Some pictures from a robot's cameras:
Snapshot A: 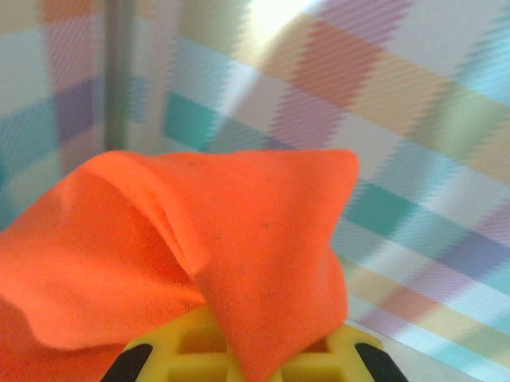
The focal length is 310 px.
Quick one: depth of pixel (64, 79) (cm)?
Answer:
Its depth is about 40.4 cm.
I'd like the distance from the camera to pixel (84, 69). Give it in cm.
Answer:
43.5 cm or so.
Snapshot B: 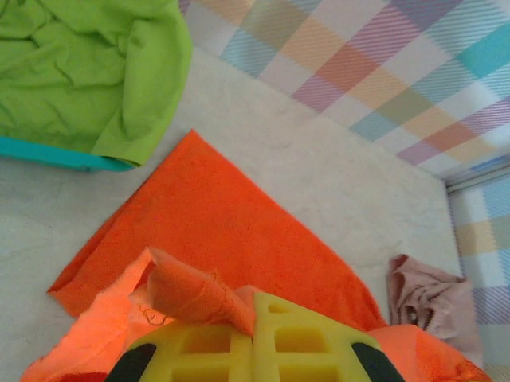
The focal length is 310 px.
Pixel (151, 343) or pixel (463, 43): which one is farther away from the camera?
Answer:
Pixel (463, 43), it's more distant.
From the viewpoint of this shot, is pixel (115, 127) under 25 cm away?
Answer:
no
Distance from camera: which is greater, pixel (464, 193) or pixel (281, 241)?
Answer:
Looks like pixel (464, 193).
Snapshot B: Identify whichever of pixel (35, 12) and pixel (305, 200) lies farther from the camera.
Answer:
I think pixel (305, 200).
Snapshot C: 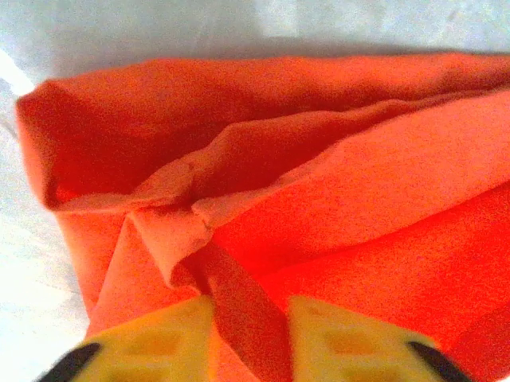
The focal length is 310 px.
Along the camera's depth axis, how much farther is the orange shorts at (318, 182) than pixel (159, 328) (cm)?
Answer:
Around 2.8 cm deeper.
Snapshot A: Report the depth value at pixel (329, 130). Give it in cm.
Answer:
Its depth is about 45.5 cm.
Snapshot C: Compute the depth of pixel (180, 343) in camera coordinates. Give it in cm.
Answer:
About 6.4 cm.
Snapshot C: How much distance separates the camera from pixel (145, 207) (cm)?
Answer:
About 8.3 cm from the camera.
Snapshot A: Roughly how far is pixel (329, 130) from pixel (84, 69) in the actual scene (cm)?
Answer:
Straight line: 35.7 cm.
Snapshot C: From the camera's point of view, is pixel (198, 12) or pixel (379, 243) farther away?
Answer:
That's pixel (379, 243).
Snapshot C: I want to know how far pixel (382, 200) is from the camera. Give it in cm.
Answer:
11.2 cm from the camera.
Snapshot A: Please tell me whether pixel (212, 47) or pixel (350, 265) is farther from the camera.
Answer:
Farther: pixel (350, 265)
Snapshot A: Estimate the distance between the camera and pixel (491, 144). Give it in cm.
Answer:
40.2 cm.
